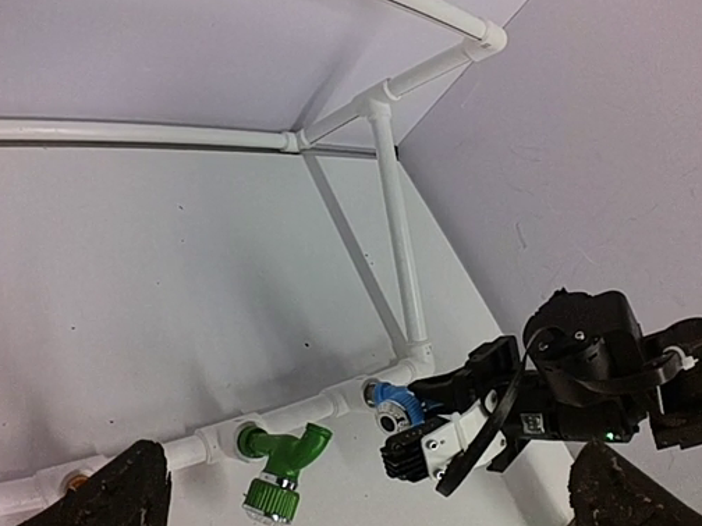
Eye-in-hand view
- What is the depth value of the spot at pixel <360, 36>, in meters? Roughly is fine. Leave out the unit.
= 0.63
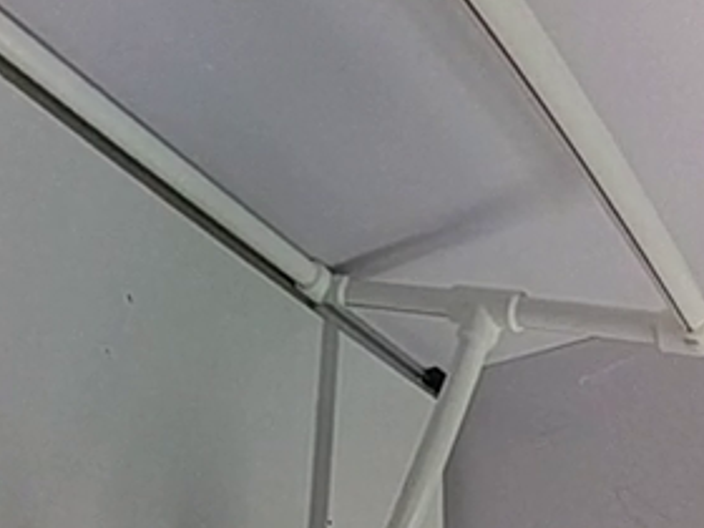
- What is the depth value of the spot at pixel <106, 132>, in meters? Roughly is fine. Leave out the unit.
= 0.63
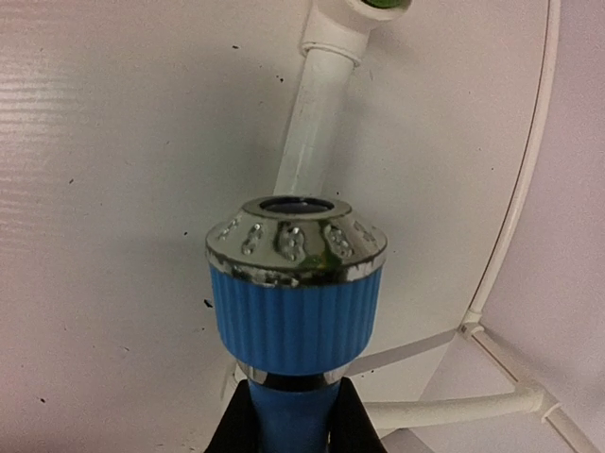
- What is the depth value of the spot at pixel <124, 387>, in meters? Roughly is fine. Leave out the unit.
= 0.18
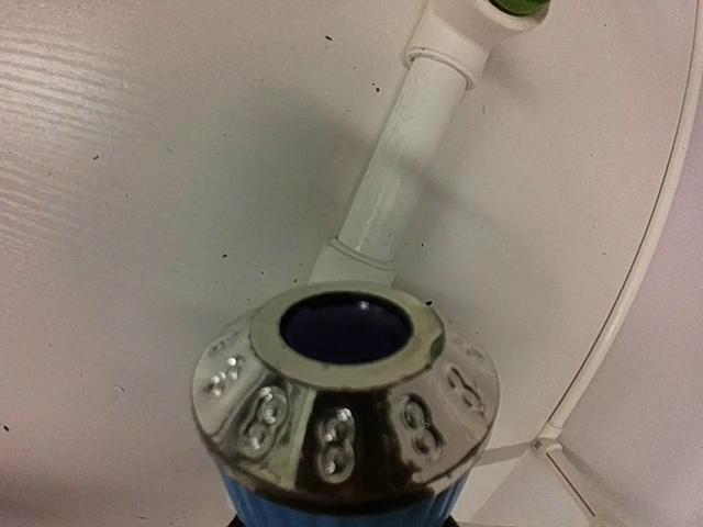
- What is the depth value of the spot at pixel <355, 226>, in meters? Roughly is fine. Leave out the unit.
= 0.15
